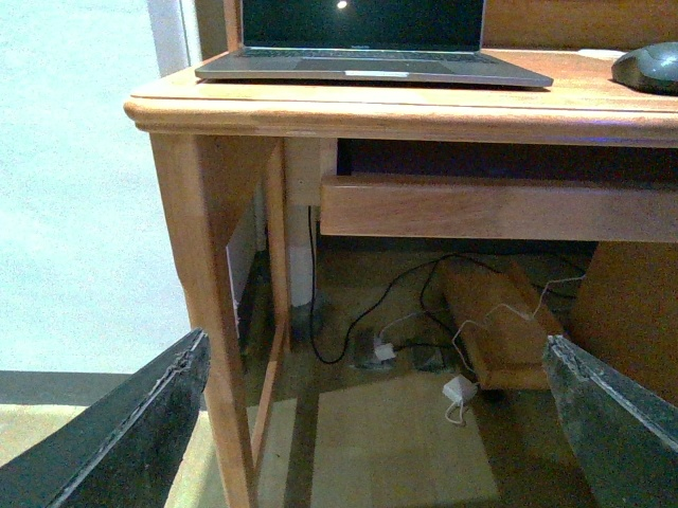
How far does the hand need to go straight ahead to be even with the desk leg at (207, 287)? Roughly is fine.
25 cm
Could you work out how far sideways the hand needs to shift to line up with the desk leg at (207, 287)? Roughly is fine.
13 cm to the left
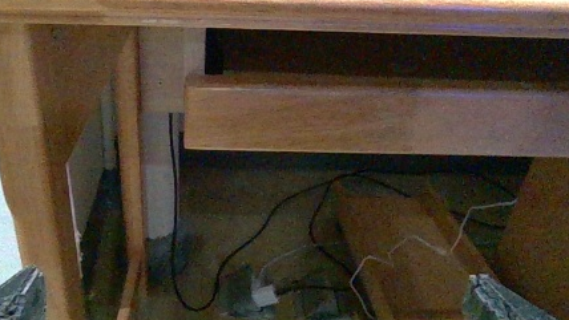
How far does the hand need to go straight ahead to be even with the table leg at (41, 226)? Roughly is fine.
25 cm
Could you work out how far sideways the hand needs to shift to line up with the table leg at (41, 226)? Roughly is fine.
13 cm to the left
